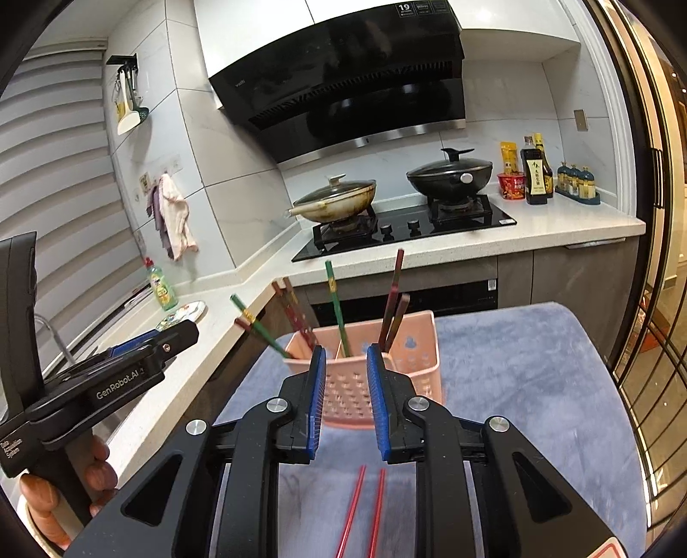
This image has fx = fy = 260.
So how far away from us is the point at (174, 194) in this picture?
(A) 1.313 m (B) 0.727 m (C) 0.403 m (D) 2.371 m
(B)
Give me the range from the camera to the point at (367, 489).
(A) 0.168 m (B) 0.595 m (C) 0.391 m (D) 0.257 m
(D)
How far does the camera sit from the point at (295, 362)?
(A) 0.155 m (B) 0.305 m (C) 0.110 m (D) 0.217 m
(B)
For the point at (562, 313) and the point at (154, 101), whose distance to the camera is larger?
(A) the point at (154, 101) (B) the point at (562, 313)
(A)
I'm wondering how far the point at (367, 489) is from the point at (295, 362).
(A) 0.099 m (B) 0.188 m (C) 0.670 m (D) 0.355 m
(B)
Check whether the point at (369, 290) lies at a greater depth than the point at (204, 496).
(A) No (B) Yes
(B)
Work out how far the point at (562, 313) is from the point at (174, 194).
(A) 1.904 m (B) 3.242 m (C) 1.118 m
(C)
